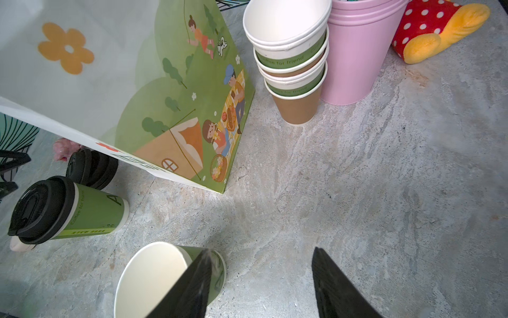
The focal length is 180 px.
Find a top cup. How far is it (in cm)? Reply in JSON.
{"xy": [284, 25], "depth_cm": 17.4}
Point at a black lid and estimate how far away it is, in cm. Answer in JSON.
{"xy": [51, 213], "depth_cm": 24.1}
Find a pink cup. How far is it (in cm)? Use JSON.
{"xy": [364, 22], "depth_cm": 19.1}
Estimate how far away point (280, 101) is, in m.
0.253
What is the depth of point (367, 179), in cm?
26.1
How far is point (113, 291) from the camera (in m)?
0.301
